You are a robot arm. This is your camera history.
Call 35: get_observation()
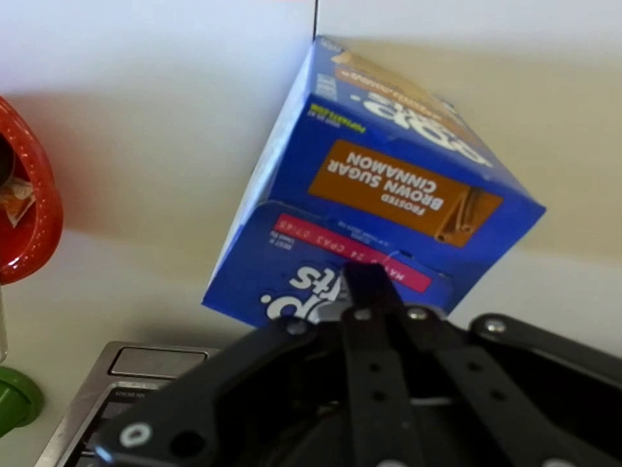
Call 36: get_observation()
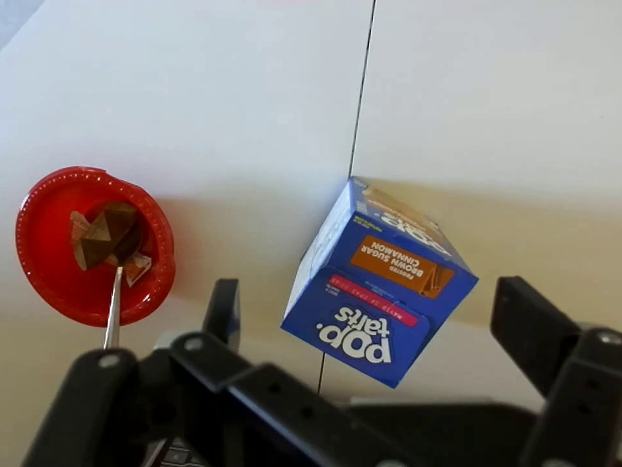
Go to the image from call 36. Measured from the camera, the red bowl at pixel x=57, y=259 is 44 cm away.
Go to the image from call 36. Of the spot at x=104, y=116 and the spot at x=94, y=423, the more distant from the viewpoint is the spot at x=104, y=116.
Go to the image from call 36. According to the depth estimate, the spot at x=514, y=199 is 42 cm from the camera.
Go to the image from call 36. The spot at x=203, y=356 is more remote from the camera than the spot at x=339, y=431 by 3 cm.
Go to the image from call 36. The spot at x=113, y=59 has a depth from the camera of 42 cm.
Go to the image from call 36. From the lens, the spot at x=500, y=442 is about 9 cm away.
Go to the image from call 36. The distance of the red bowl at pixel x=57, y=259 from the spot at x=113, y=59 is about 19 cm.
